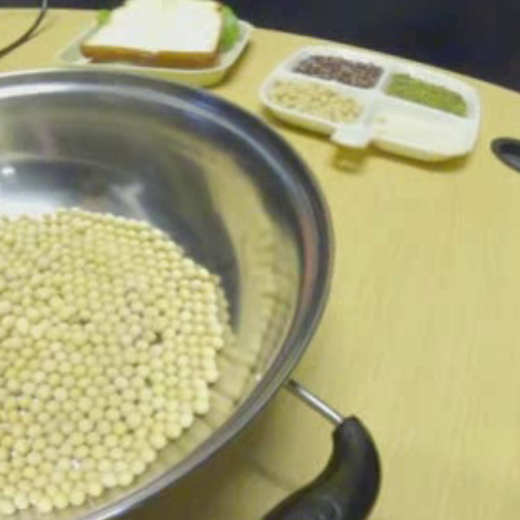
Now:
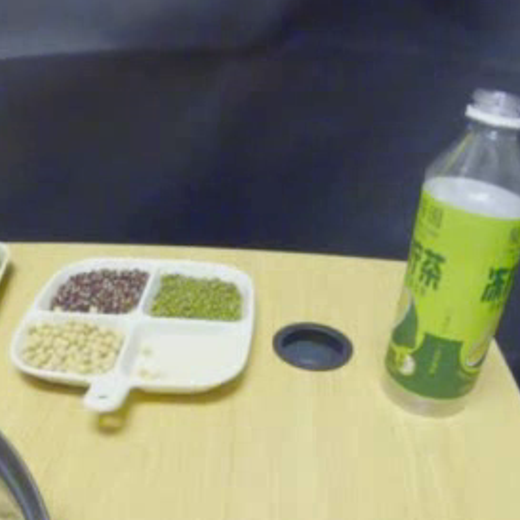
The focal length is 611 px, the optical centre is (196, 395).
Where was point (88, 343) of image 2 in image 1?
[330, 103]
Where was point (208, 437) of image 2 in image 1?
[432, 195]
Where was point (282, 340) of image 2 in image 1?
[499, 146]
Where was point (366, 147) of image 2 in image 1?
out of view
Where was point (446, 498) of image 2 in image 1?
out of view
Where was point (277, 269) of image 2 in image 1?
[497, 95]
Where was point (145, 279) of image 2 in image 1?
[380, 71]
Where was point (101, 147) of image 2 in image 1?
out of view
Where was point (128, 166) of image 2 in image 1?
out of view
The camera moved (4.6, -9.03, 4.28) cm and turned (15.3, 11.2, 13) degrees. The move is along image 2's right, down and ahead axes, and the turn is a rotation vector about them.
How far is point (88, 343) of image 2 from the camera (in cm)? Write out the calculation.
Same point in image 1: (330, 103)
Lens distortion: too large to triangulate
Depth by eye ≈ 41.7 cm
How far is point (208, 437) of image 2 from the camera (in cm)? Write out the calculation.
Same point in image 1: (432, 195)
Lens distortion: too large to triangulate
Depth by eye ≈ 36.0 cm
